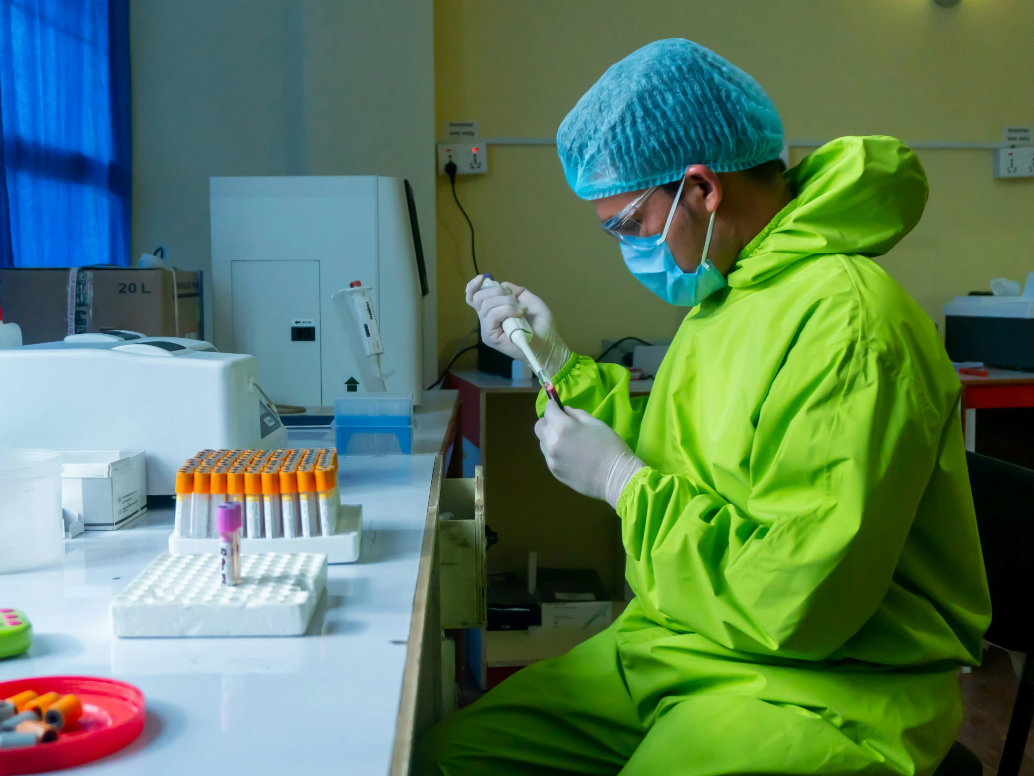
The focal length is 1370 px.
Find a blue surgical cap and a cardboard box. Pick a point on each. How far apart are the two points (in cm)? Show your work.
Blue surgical cap: pixel (666, 120), depth ≈ 161.3 cm
Cardboard box: pixel (100, 299), depth ≈ 243.3 cm
Gap in the image plane ≈ 89.3 cm
Depth gap = 243.3 - 161.3 = 82.0 cm
Total distance = sqrt(gap in the image plane^2 + depth gap^2) = sqrt(89.3^2 + 82.0^2) = 121.2 cm
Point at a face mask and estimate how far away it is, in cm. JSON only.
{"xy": [665, 266], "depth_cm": 168.0}
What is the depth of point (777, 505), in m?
1.426
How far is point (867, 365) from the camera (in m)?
1.408
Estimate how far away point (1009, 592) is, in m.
1.699
